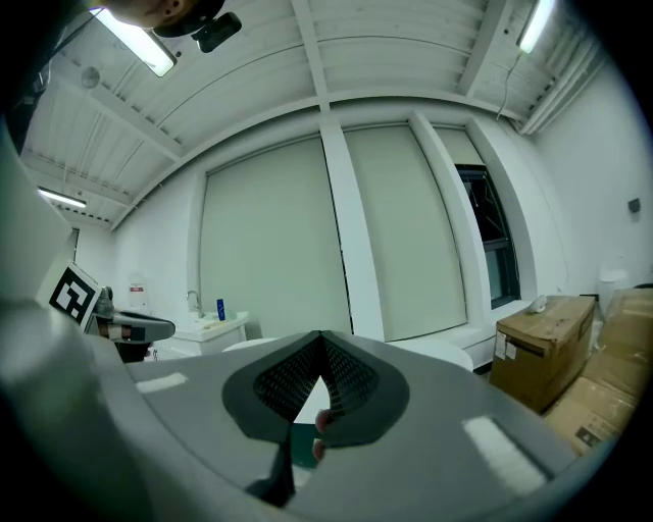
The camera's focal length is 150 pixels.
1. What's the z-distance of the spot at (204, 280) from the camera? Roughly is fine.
1.39 meters
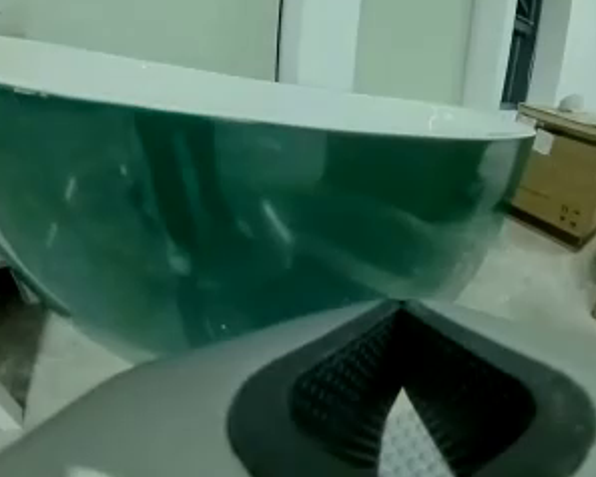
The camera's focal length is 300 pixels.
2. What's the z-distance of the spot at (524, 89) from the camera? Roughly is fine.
1.46 meters
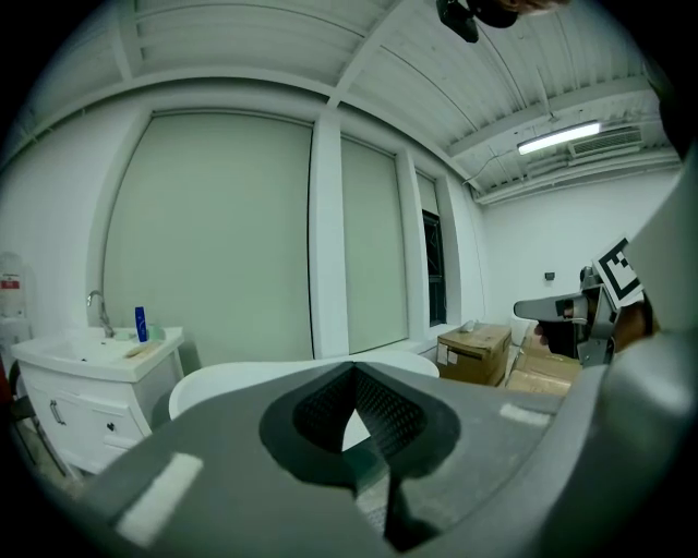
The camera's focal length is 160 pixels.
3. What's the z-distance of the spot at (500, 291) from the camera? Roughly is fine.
2.09 meters
